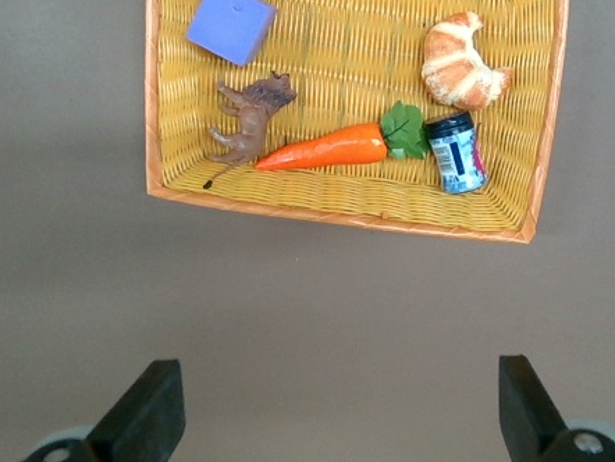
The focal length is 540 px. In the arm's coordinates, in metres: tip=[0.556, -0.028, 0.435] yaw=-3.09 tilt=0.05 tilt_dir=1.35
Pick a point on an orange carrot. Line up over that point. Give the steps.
Orange carrot: at (355, 145)
Where the gripper would land: (370, 161)
Gap right in the picture ≈ -0.014 m
Gap up in the picture ≈ 0.018 m
Picture right, in the arm's axes = (cos(yaw), sin(yaw)) = (cos(-3.09), sin(-3.09)) = (-0.999, -0.052)
Picture up, in the arm's axes = (-sin(yaw), cos(yaw)) = (0.052, -0.999)
Move = gap right · picture right + gap up · picture up = -0.014 · (-0.999, -0.052) + 0.018 · (0.052, -0.999) = (0.015, -0.017) m
Goal = tip + move = (0.556, -0.028) + (0.015, -0.017) = (0.571, -0.045) m
Distance to move = √(0.015² + (-0.017)²) = 0.023 m
Lined up already (within 0.02 m)? 0.023 ≥ 0.02, so no
